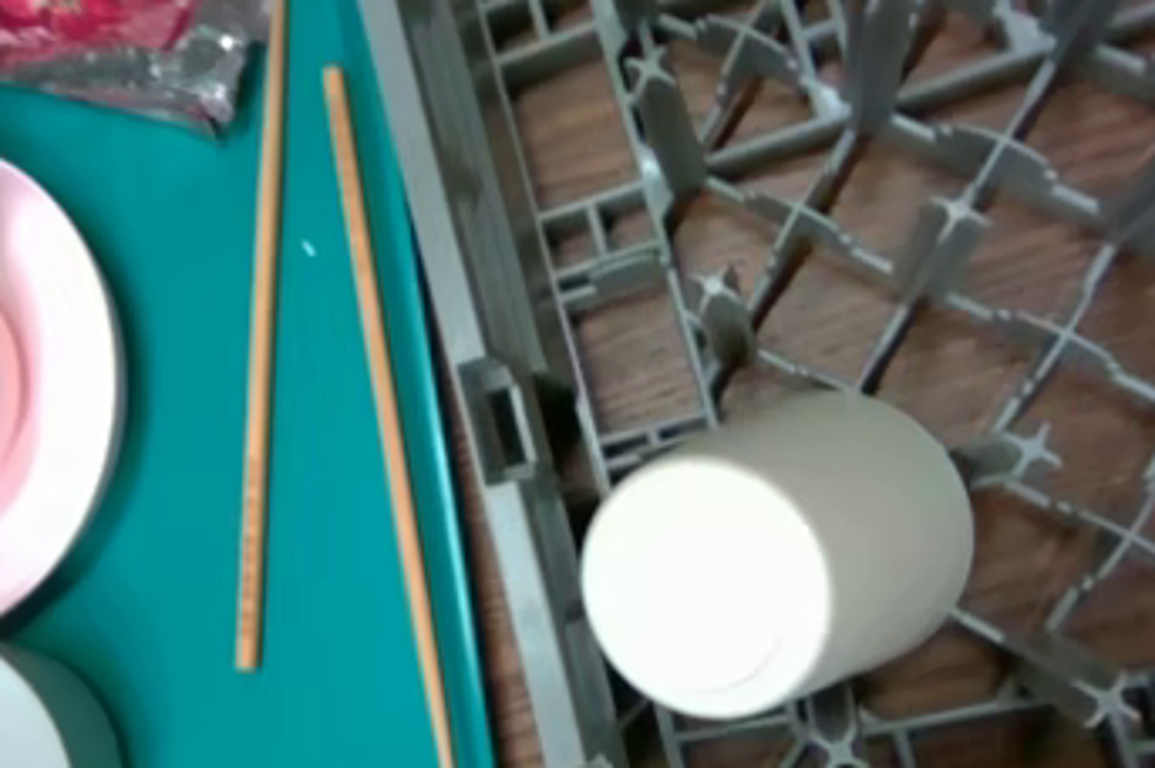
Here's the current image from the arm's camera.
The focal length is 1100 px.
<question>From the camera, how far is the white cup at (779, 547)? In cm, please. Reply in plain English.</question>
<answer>From the lens, the white cup at (779, 547) is about 21.7cm away.</answer>
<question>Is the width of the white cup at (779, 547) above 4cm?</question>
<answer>yes</answer>
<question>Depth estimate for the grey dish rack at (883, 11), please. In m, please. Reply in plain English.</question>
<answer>The depth of the grey dish rack at (883, 11) is 0.238m.</answer>
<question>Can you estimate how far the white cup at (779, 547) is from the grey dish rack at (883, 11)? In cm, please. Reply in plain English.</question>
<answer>The estimated distance from the white cup at (779, 547) to the grey dish rack at (883, 11) is 12.2cm.</answer>
